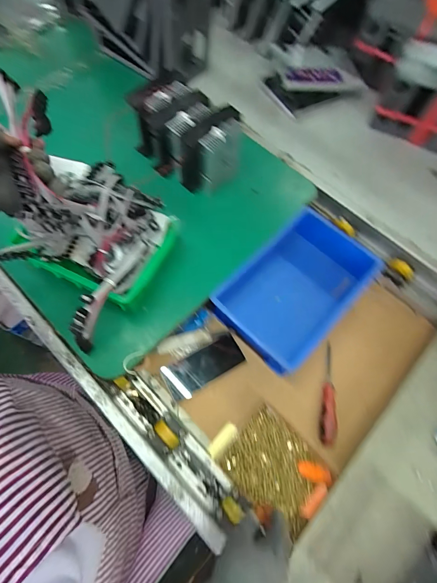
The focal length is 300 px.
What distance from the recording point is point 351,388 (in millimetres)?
611

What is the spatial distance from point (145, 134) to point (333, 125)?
18.01 inches

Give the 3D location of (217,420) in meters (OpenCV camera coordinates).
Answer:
(-0.002, 0.233, 0.549)

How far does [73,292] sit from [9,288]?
0.363 ft

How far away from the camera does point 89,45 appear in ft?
2.717

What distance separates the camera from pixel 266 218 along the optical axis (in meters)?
0.660

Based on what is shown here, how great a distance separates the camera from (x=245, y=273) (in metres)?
0.641

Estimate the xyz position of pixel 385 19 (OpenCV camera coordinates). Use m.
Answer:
(0.445, -0.726, 0.810)

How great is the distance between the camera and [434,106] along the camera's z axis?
668mm

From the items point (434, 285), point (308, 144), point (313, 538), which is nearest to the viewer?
point (313, 538)

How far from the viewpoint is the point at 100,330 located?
0.529 meters

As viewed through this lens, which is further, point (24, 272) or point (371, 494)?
point (24, 272)

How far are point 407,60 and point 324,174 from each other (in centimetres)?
27.3

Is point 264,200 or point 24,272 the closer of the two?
point 24,272

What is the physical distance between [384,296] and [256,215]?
32.9 cm

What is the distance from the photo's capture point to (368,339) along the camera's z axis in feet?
2.115

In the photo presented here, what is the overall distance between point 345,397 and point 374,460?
139 millimetres

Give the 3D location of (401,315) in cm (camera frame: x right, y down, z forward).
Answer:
(39.6, 5.2, 65.6)

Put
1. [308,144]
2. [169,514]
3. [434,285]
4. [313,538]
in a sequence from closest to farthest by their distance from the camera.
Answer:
[313,538] → [169,514] → [434,285] → [308,144]

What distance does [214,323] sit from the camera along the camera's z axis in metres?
0.611

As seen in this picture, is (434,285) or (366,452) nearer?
(366,452)

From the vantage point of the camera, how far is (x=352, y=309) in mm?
653

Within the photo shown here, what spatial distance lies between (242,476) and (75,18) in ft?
3.936
